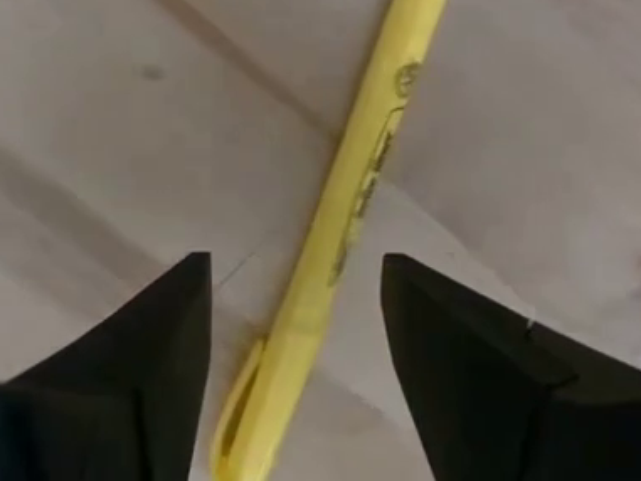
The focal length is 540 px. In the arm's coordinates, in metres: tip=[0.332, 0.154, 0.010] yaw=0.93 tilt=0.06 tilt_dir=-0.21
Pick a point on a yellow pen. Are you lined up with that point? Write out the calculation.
Yellow pen: pixel (349, 219)
Going straight down, the gripper lands at: (286, 236)
Error right in the picture ≈ 0.012 m
Error up in the picture ≈ 0.009 m
Picture right, in the arm's axes = (cos(yaw), sin(yaw)) = (cos(0.93), sin(0.93)) = (0.598, 0.802)
Picture up, in the arm's axes = (-sin(yaw), cos(yaw)) = (-0.802, 0.598)
Move = error right × picture right + error up × picture up = 0.012 × (0.598, 0.802) + 0.009 × (-0.802, 0.598) = (0.000, 0.015) m
Target = tip + move = (0.332, 0.154) + (0.000, 0.015) = (0.332, 0.169) m
Distance to move = √(0.000² + 0.015²) = 0.015 m
Lined up (within 0.02 m)? 0.015 < 0.02, so yes
